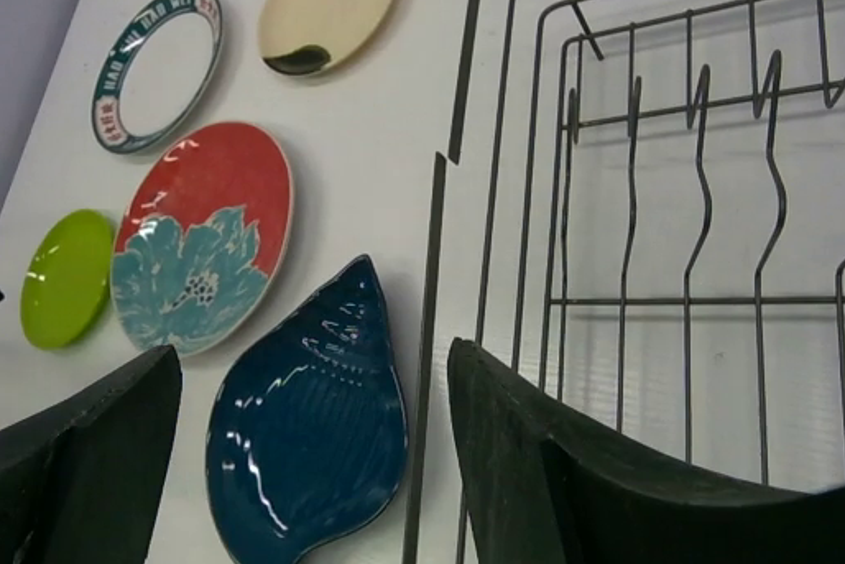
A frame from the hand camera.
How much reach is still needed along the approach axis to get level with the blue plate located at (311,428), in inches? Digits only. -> 4.5
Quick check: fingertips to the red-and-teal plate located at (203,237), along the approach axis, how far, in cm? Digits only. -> 30.4
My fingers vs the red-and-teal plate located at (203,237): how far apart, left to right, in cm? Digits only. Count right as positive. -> -11.1
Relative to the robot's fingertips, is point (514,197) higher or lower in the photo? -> higher
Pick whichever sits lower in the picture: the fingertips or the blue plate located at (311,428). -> the blue plate located at (311,428)
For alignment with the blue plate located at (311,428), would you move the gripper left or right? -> left
